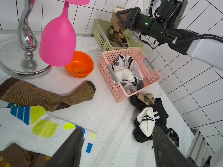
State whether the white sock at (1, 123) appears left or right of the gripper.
Left for the white sock at (1, 123).
